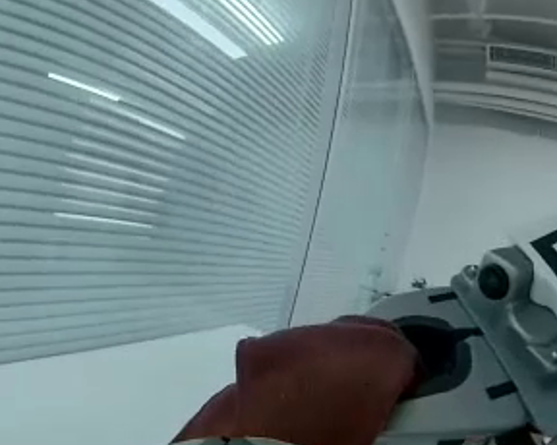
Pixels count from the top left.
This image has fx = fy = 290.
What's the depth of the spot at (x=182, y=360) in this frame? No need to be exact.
0.45 m
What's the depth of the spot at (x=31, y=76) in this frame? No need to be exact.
0.31 m
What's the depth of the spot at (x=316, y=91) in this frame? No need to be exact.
0.90 m
